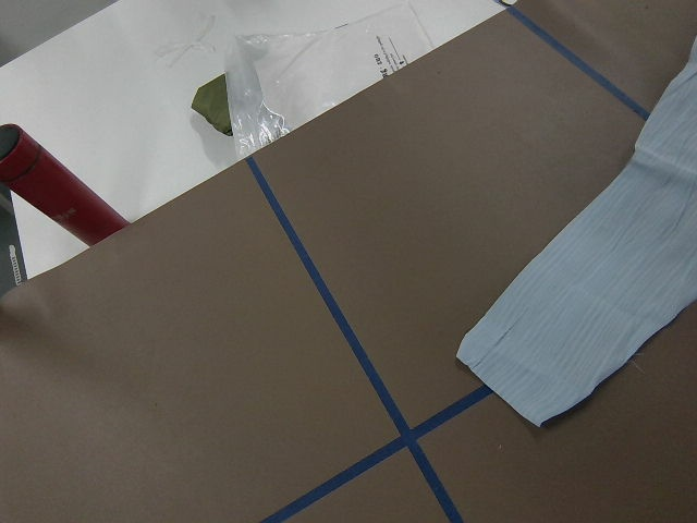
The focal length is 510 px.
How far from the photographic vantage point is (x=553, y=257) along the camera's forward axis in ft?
1.660

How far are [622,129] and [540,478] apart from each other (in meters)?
0.379

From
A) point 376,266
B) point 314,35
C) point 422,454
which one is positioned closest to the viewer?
point 422,454

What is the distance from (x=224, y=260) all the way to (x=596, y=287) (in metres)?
0.396

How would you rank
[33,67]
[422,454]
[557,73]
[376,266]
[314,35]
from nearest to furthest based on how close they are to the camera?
[422,454], [376,266], [557,73], [314,35], [33,67]

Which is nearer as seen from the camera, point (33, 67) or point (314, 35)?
point (314, 35)

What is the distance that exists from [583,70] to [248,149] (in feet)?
1.538

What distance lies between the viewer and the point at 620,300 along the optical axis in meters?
0.473

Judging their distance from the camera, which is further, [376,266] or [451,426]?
[376,266]

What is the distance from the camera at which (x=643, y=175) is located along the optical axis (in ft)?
1.723

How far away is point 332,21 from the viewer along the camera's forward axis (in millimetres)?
899

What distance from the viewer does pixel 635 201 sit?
51.4 centimetres

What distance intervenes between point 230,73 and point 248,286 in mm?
470

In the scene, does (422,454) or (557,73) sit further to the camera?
(557,73)

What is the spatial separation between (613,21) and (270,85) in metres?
0.513

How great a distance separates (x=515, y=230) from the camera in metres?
0.528

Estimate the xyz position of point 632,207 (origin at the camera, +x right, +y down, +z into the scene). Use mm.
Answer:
(287, -58, 512)

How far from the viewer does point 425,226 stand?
55.4 cm

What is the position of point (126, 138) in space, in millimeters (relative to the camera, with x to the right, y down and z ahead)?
(-392, -222, 894)

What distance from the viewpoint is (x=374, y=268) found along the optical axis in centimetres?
54.4

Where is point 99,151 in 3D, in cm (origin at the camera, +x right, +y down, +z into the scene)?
(-44.0, -19.9, 89.3)

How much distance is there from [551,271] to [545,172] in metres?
0.119

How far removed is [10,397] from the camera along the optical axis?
0.570 meters
